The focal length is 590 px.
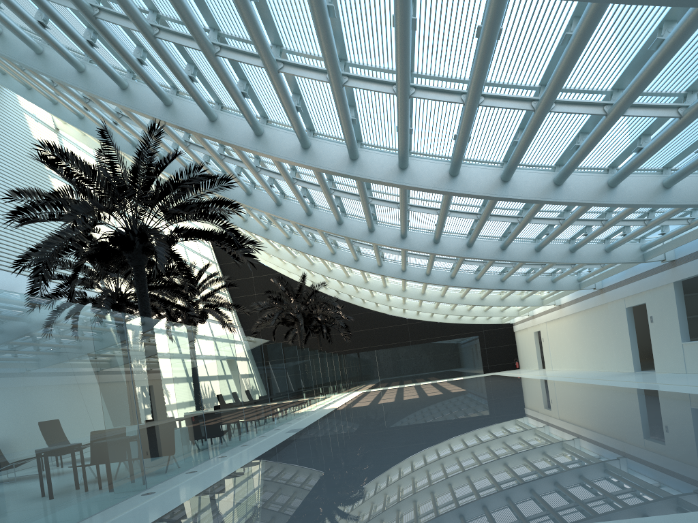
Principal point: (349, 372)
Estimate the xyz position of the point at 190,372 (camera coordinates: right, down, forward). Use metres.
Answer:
(-2.99, 0.02, 11.21)

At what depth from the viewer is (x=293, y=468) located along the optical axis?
364 inches

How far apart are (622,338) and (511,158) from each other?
536 inches

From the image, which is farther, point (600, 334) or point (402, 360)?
point (402, 360)

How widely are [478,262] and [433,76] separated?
488 inches

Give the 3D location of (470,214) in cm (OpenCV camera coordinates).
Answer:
(290, -376, 1419)

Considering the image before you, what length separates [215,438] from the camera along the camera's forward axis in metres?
12.1

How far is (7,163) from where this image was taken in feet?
65.1

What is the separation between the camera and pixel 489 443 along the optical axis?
9.01 metres

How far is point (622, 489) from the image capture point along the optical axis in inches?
206

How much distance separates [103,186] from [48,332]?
6.10 m

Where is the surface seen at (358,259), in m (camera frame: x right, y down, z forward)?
(0.39, -4.44, 23.38)

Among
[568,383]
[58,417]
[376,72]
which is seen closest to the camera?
[58,417]

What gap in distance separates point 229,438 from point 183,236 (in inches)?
172

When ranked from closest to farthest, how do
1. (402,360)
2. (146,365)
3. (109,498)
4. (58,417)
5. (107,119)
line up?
(58,417), (109,498), (146,365), (107,119), (402,360)

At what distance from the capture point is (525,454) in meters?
7.64

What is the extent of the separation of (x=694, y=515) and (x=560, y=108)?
602 centimetres

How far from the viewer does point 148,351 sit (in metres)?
9.51

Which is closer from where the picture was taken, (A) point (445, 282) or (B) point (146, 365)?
(B) point (146, 365)

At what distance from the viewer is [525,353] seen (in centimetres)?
3884

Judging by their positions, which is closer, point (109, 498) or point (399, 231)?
point (109, 498)

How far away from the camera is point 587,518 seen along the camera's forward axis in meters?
4.53

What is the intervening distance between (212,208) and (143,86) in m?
2.82
